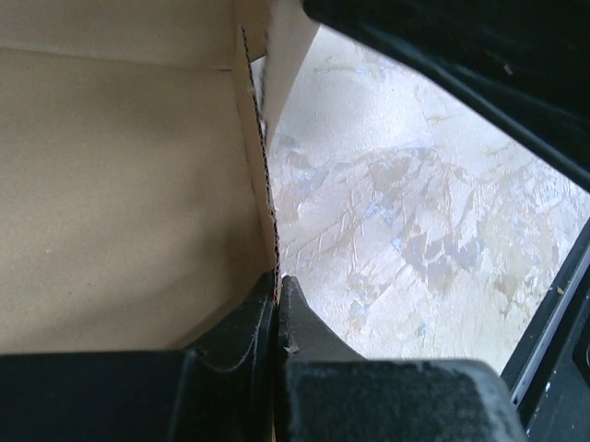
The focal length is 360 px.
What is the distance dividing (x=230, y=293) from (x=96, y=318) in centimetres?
5.1

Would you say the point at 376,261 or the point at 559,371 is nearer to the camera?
the point at 376,261

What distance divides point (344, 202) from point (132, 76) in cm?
11.9

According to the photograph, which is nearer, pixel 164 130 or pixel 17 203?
pixel 17 203

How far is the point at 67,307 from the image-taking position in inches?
4.90

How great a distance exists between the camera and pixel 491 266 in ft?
0.865

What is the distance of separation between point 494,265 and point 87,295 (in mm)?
261

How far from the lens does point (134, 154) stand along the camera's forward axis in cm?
14.6

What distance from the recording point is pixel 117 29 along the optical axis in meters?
0.150

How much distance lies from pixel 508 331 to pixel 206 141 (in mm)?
246

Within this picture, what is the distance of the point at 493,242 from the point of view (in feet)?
0.888

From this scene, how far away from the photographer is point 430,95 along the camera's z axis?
10.39 inches

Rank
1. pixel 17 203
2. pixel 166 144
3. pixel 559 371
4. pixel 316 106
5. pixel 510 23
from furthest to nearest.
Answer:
pixel 559 371 → pixel 316 106 → pixel 166 144 → pixel 17 203 → pixel 510 23

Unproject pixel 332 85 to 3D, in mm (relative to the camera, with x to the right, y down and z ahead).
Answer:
(19, -83, 213)

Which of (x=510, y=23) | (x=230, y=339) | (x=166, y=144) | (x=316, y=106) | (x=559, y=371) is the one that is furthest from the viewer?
(x=559, y=371)

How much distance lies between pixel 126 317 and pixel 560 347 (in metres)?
0.325

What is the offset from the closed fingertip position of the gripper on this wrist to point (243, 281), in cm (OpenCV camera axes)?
(-1.7, 0.1, 1.3)

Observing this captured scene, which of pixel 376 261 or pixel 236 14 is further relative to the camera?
pixel 376 261

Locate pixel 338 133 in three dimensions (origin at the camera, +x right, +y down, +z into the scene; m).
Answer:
(0.022, -0.053, 0.208)

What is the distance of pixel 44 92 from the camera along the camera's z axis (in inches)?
5.25

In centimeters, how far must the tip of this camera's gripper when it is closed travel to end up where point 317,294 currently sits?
3.8

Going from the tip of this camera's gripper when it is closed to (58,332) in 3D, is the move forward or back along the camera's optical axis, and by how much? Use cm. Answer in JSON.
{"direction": "back", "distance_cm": 2.6}

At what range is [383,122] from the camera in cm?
23.1

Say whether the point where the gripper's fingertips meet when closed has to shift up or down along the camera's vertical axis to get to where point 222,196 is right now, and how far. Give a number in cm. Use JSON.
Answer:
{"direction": "up", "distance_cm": 3.7}

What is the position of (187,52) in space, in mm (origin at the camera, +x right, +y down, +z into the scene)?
(-53, -80, 166)

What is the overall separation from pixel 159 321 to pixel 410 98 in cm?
21.3

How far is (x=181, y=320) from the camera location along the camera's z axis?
144mm
